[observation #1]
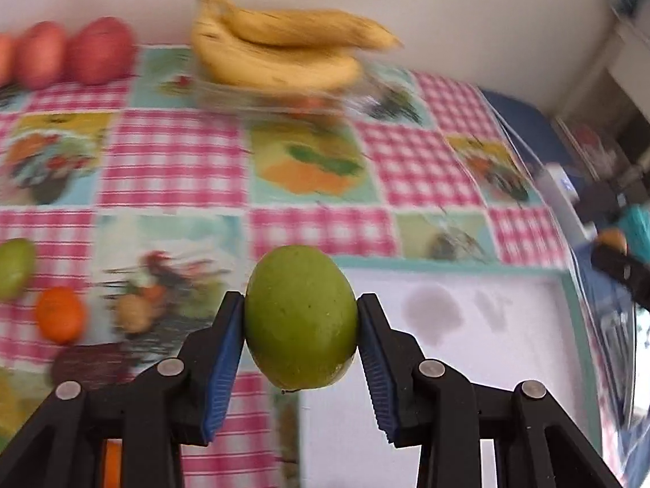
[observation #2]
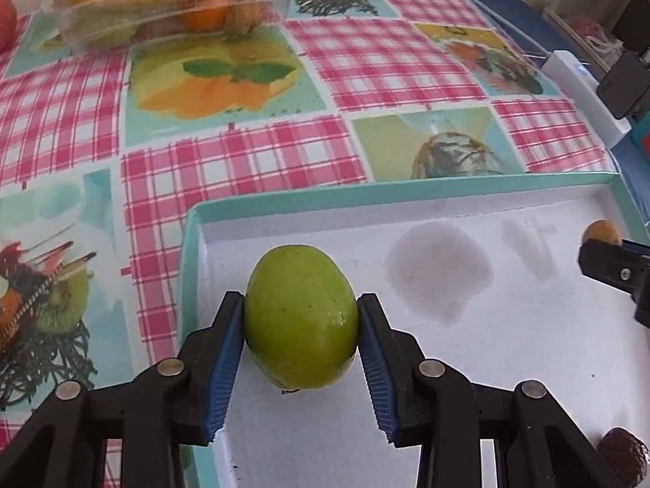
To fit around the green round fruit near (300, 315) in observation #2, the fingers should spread 3.5 cm.
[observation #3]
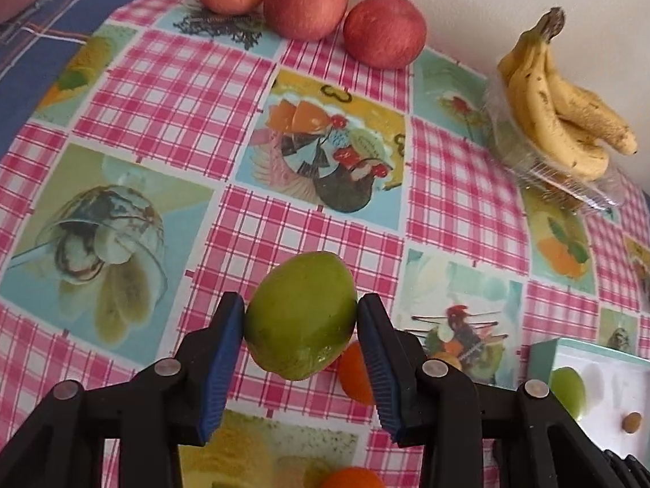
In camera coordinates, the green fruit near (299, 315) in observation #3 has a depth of 10.5 cm.
